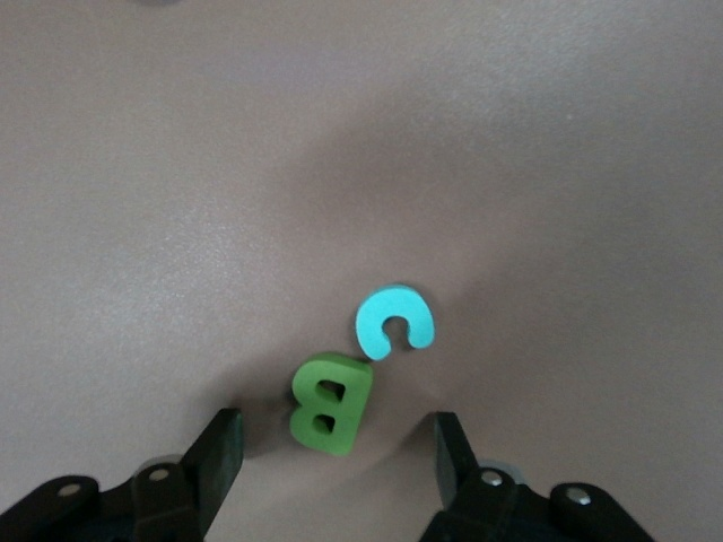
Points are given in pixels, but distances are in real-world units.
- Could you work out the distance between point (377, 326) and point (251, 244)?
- They're about 2.0 inches apart.
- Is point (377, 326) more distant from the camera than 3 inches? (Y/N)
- Y
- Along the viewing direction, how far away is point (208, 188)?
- About 5.6 inches from the camera.
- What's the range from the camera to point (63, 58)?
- Estimated at 5.4 inches.
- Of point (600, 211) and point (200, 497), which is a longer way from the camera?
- Point (600, 211) is the farther one.
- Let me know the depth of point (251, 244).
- Estimated at 5.7 inches.
